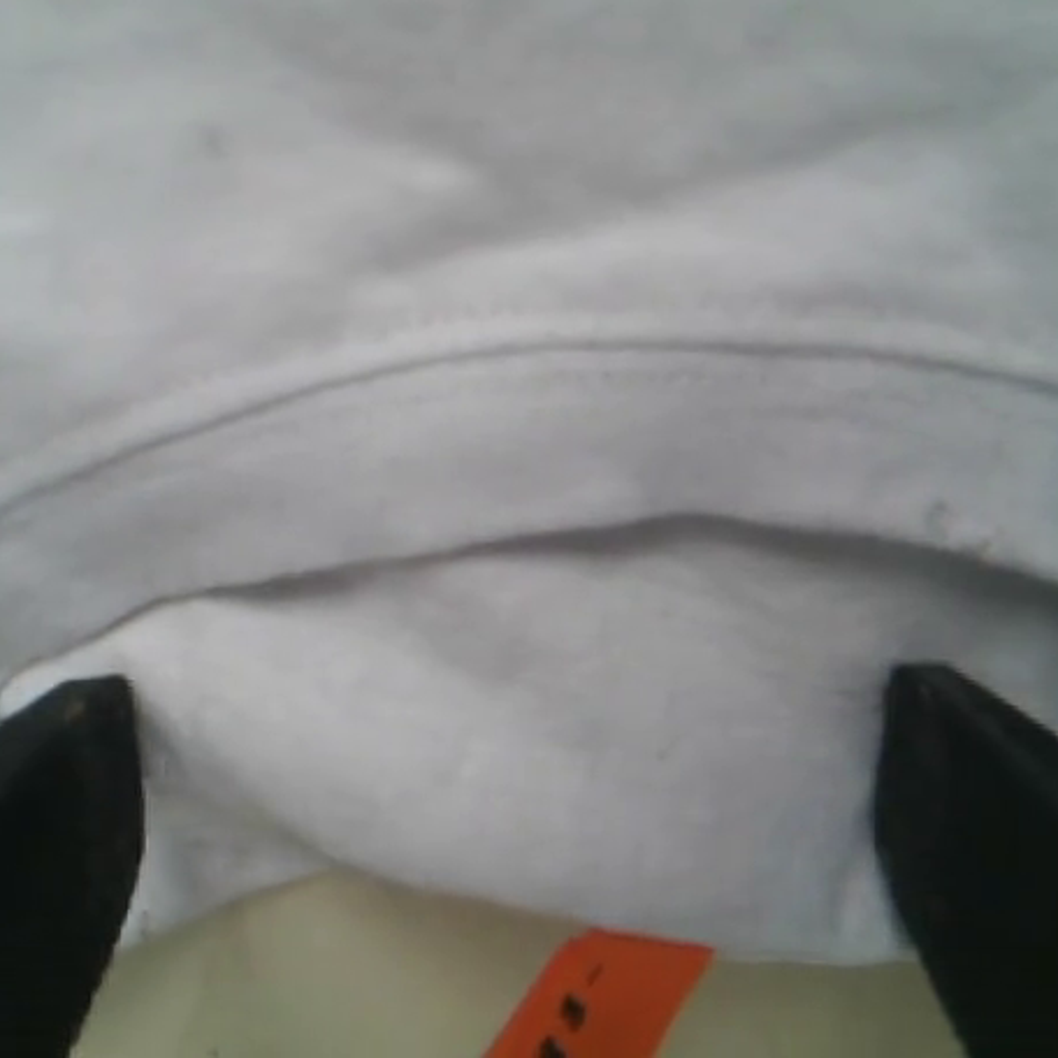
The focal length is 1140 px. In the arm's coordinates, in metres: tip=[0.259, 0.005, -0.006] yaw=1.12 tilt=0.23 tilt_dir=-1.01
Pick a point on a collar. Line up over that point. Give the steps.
Collar: pixel (523, 432)
Where the gripper would land: (510, 752)
Offset right in the picture ~ 0.001 m
Offset up in the picture ~ 0.035 m
Picture right, in the arm's axes = (cos(yaw), sin(yaw)) = (cos(1.12), sin(1.12)) = (0.436, 0.900)
Picture up, in the arm's axes = (-sin(yaw), cos(yaw)) = (-0.900, 0.436)
Move = offset right * picture right + offset up * picture up = 0.001 * (0.436, 0.900) + 0.035 * (-0.900, 0.436) = (-0.031, 0.016) m
Target = tip + move = (0.259, 0.005) + (-0.031, 0.016) = (0.228, 0.021) m
Distance to move = sqrt((-0.031)**2 + 0.016**2) = 0.035 m
Lined up already (within 0.02 m)? 0.035 >= 0.02, so no
